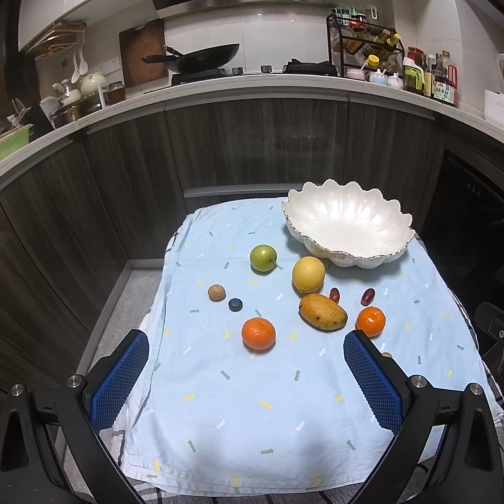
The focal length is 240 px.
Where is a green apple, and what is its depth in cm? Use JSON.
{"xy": [263, 258], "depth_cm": 41.2}
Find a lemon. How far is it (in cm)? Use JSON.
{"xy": [308, 271], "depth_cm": 36.8}
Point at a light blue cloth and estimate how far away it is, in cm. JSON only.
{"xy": [209, 410], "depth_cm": 25.9}
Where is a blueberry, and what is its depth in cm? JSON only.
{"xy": [234, 303], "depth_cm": 37.3}
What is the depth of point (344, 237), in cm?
48.3
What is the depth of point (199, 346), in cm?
33.1
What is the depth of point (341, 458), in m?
0.195
